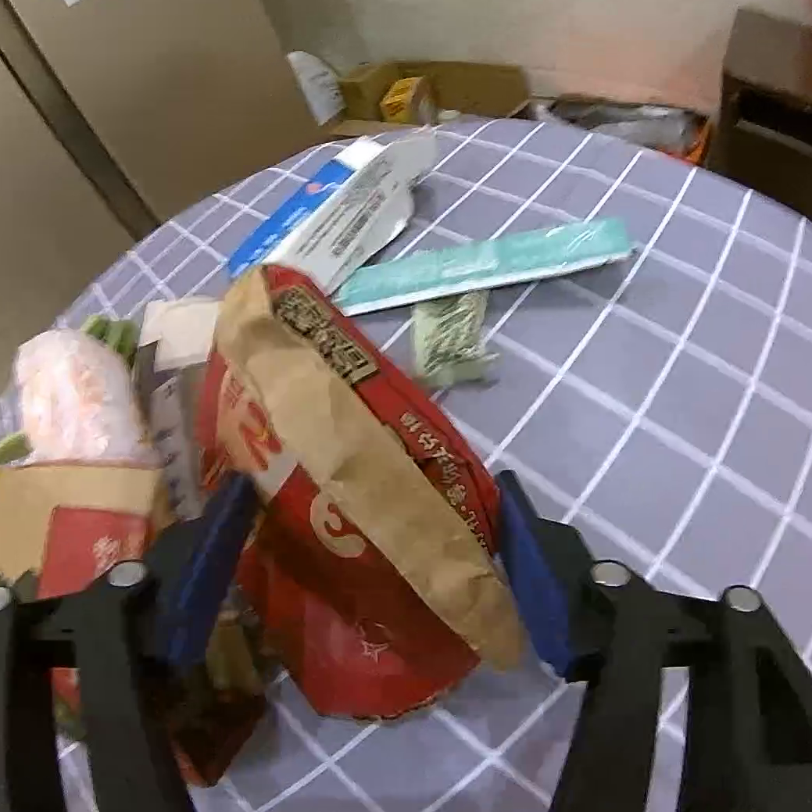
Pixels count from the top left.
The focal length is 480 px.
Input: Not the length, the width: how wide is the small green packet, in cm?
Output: The physical width of the small green packet comes out to 3.0 centimeters.
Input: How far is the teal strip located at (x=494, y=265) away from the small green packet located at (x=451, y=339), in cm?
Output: The straight-line distance between the teal strip and the small green packet is 3.5 centimeters.
